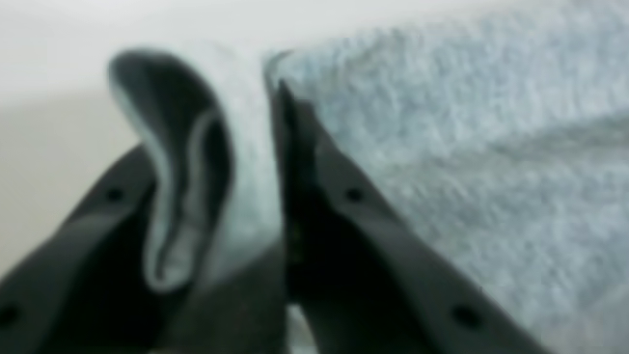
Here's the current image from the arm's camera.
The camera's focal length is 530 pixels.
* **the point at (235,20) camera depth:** 19.7 centimeters.
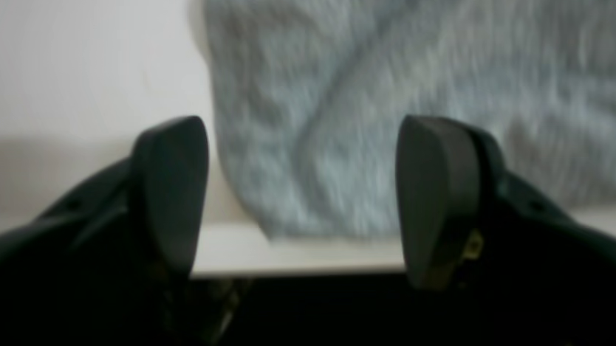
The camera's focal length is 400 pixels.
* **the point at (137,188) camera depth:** 8.1 centimeters.
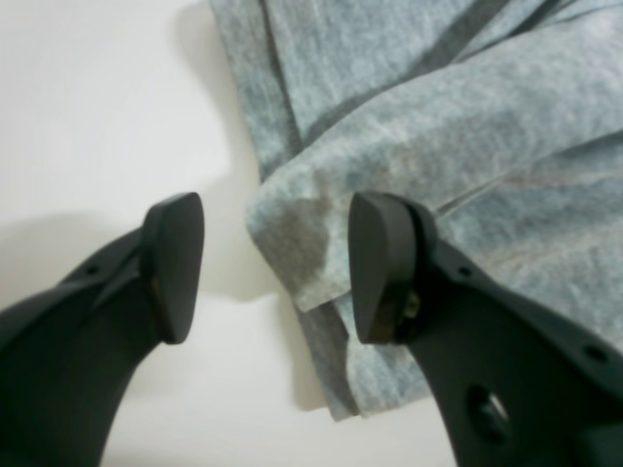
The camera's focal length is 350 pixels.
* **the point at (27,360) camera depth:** 5.2 centimeters.
